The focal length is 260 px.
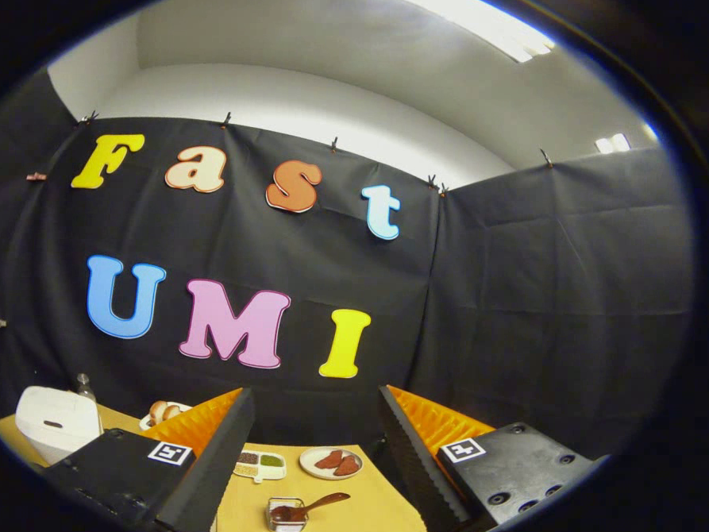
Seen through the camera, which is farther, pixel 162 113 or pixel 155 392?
pixel 162 113

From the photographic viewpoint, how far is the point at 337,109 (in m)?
1.389

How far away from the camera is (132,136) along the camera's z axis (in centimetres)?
60.6

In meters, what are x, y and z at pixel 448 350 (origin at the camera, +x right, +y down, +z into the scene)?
(0.393, 0.375, 0.919)

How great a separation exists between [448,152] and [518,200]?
3.782ft

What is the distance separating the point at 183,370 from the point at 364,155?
1431 millimetres

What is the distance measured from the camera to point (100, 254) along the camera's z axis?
0.540 m

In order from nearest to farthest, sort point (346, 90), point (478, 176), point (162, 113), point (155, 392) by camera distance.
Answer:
point (155, 392) → point (162, 113) → point (346, 90) → point (478, 176)

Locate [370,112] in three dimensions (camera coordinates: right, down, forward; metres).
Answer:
(0.172, -1.289, 1.553)

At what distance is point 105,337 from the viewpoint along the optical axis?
1.686 ft

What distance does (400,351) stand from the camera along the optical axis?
3.274ft

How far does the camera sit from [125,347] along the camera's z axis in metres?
0.550

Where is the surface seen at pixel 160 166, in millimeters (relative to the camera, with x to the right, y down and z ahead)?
(-732, -466, 699)

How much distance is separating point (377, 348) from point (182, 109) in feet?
5.030

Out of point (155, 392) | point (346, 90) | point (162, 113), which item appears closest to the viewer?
point (155, 392)

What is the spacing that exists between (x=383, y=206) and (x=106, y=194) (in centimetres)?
116.5

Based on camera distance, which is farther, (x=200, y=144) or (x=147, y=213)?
(x=200, y=144)

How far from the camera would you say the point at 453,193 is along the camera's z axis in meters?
1.246

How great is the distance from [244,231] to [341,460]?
93.2 cm

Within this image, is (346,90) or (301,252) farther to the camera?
(346,90)

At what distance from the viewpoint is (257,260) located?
2.671 ft

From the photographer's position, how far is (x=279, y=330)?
2.655 ft

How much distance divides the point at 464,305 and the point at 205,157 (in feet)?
4.091
